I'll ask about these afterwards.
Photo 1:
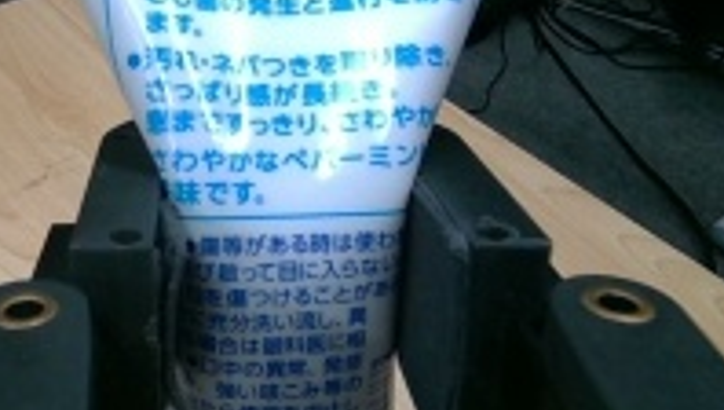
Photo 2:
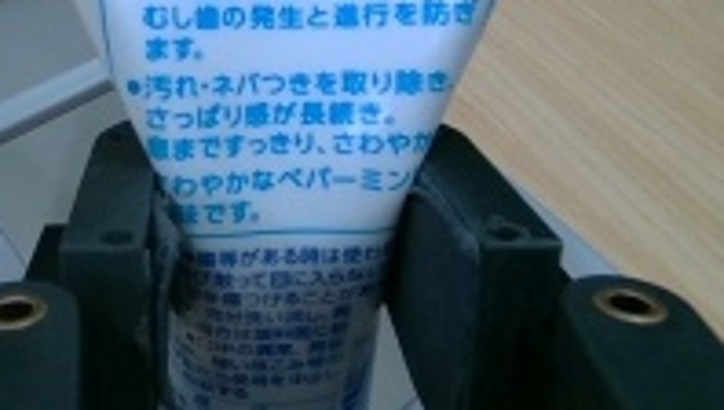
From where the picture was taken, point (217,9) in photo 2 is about 77 millimetres away.
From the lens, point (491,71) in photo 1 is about 1678 millimetres away.
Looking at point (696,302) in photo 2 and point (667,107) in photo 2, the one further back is point (667,107) in photo 2.
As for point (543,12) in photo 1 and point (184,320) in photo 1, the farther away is point (543,12) in photo 1.
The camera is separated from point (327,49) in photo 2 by 80 millimetres.
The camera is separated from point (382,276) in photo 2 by 93 millimetres.
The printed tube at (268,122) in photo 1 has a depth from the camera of 82 millimetres.
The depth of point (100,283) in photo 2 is 70 millimetres.
